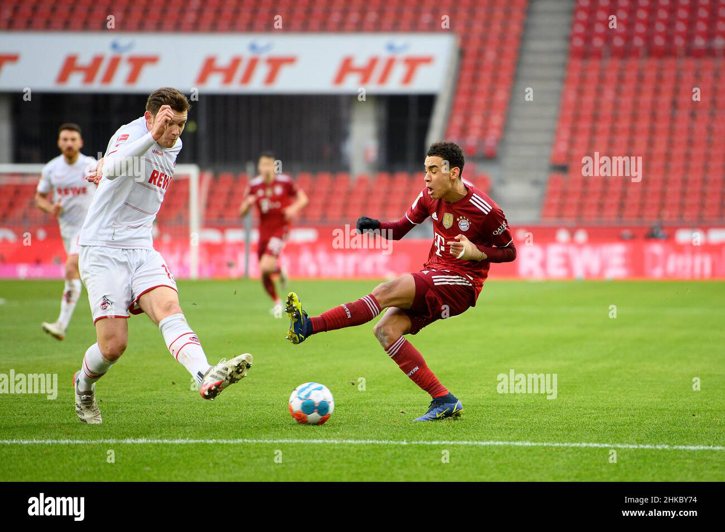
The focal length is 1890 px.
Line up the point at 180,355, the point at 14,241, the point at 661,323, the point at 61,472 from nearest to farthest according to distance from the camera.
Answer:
the point at 61,472, the point at 180,355, the point at 661,323, the point at 14,241

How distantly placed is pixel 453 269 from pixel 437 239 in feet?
1.29

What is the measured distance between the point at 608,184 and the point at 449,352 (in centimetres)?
3627

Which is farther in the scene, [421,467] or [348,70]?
[348,70]

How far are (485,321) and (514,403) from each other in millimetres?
13596

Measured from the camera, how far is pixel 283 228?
3162 centimetres

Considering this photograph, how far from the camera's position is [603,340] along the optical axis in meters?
23.7

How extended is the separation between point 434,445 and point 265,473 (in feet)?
5.75

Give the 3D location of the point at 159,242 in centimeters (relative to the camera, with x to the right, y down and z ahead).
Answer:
(-525, -62, 4884)

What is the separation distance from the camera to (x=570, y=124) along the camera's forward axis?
6112 cm

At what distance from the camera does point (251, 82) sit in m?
60.7

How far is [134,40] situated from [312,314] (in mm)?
34951

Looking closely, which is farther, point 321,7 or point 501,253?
point 321,7

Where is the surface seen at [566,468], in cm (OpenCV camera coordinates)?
(111, 110, 1024)

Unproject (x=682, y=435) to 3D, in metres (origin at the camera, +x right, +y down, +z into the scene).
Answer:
(2.07, 1.10, 12.20)

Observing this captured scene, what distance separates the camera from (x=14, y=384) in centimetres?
1619

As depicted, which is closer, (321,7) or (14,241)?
(14,241)

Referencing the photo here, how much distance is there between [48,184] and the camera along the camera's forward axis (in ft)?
76.4

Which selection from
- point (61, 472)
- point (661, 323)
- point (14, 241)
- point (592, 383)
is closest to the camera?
point (61, 472)

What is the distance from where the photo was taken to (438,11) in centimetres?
6756

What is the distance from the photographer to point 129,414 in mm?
13453

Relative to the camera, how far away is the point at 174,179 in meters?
53.0

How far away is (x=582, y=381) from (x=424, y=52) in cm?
4445
